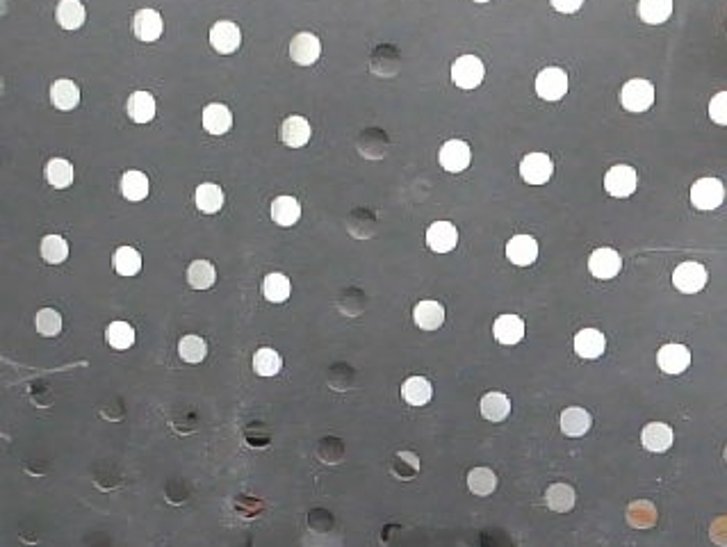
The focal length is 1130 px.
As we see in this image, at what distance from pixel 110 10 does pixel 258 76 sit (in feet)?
0.109

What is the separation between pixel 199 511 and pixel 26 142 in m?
0.087

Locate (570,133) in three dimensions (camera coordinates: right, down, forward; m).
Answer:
(0.040, -0.027, 0.218)

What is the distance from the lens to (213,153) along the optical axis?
9.08 inches

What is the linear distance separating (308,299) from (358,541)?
5.3 centimetres

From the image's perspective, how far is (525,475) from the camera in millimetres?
229

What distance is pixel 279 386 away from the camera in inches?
9.29

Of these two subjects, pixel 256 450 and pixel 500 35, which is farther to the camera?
pixel 256 450

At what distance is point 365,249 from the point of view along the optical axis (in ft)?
0.749

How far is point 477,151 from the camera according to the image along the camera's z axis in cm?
22.1

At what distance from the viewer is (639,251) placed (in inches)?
8.61

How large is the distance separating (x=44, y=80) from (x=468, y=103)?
0.287ft

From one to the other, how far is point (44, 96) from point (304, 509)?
10.2cm

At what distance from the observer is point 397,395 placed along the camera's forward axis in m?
0.232

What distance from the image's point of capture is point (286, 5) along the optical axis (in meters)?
0.223

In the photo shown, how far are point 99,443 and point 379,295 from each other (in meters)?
0.071

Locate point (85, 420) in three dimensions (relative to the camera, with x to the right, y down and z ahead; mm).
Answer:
(-61, 32, 245)

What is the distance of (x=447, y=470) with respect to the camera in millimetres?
232

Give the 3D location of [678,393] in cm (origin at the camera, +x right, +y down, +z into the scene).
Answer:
(6.2, 2.4, 22.1)

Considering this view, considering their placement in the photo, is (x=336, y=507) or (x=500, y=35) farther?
(x=336, y=507)
